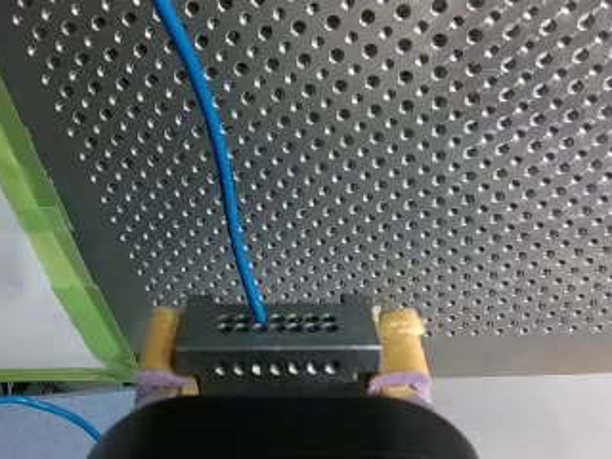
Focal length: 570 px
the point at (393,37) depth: 14 in
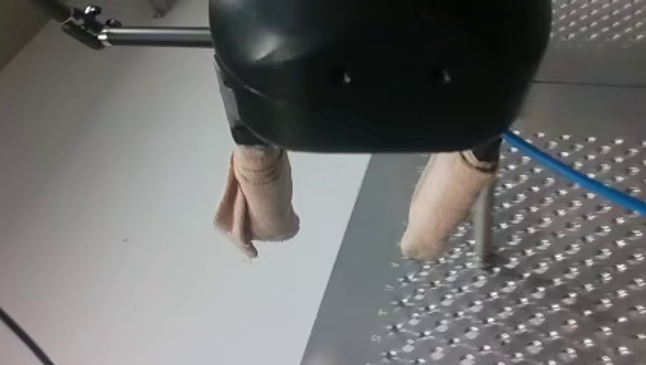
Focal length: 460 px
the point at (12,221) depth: 60 in
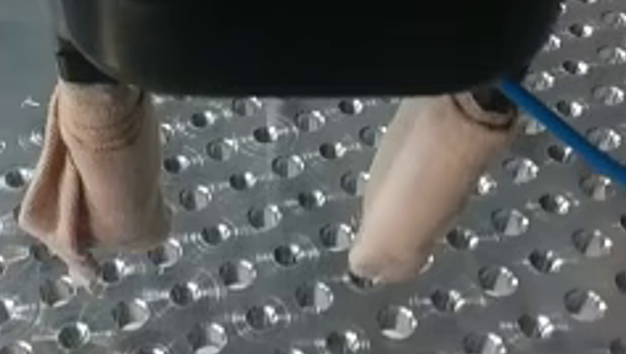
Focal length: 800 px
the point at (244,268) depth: 8 in
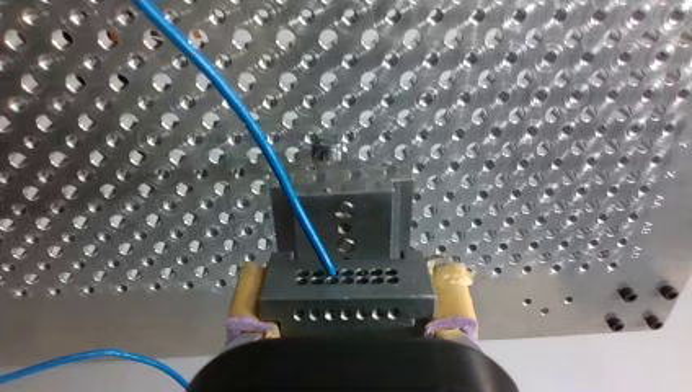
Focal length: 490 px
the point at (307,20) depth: 9 in
